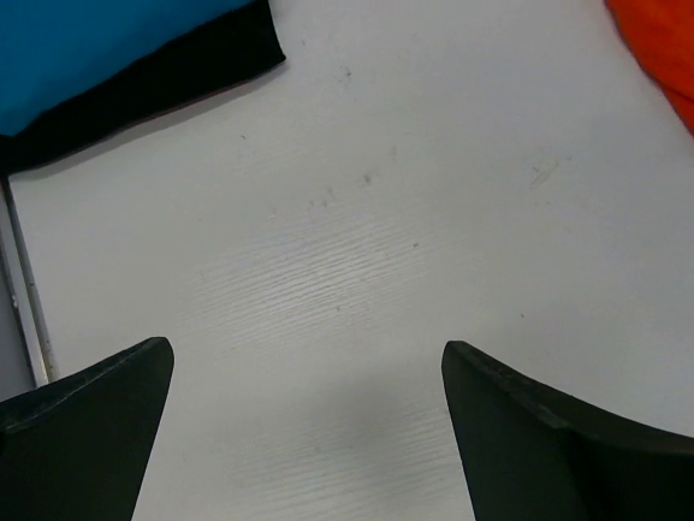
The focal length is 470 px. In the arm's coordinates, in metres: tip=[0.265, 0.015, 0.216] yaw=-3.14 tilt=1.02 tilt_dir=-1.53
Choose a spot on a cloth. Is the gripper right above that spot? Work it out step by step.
Cloth: at (233, 48)
Where the gripper would land: (335, 355)
Gap right in the picture ≈ -0.073 m
Gap up in the picture ≈ 0.220 m
Picture right, in the arm's axes = (cos(yaw), sin(yaw)) = (cos(-3.14), sin(-3.14)) = (-1.000, -0.002)
Picture up, in the arm's axes = (-sin(yaw), cos(yaw)) = (0.002, -1.000)
Move = gap right · picture right + gap up · picture up = -0.073 · (-1.000, -0.002) + 0.220 · (0.002, -1.000) = (0.073, -0.220) m
Goal = tip + move = (0.265, 0.015) + (0.073, -0.220) = (0.338, -0.205) m
Distance to move = √(0.073² + (-0.220)²) = 0.232 m
Lined up (within 0.02 m)? 0.232 ≥ 0.02, so no
